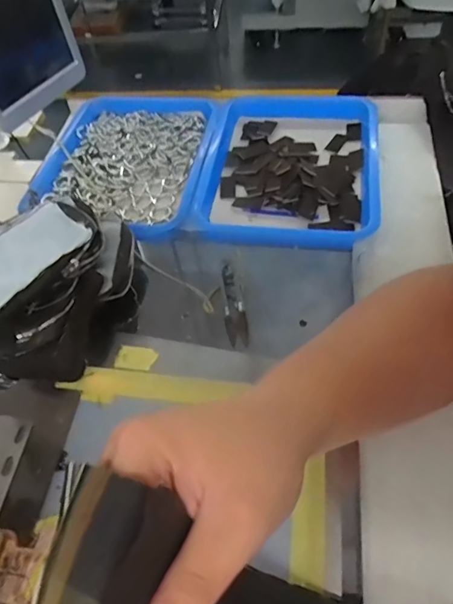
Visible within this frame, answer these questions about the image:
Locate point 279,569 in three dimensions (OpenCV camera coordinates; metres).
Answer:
(0.039, 0.195, 0.338)

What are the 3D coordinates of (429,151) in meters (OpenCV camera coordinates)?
(0.273, -0.203, 0.625)

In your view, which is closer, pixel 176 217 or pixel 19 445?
pixel 19 445

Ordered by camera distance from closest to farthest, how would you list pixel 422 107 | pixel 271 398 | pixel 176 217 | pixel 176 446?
pixel 176 446 < pixel 271 398 < pixel 176 217 < pixel 422 107

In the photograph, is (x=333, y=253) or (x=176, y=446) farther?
(x=333, y=253)

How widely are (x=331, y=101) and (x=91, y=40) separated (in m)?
2.127

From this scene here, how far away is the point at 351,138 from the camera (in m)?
0.651

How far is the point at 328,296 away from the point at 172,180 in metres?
0.278

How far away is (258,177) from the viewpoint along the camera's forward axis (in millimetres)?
612

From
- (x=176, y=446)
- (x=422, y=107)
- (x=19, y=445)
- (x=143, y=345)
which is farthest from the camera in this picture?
(x=422, y=107)

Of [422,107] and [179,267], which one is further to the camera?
[422,107]

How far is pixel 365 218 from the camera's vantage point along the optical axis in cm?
54.7

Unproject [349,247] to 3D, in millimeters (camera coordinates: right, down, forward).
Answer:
(138, -61, 522)

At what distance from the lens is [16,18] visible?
1543 mm

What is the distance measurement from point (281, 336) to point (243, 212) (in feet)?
0.637

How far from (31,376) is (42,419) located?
0.042m

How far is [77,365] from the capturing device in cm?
43.6

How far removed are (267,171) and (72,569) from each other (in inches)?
20.82

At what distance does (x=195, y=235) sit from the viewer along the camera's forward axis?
0.552 meters

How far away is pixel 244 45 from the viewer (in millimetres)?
2408

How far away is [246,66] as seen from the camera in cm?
246.1

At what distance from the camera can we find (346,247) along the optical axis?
20.54 inches

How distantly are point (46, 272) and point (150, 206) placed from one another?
227 millimetres
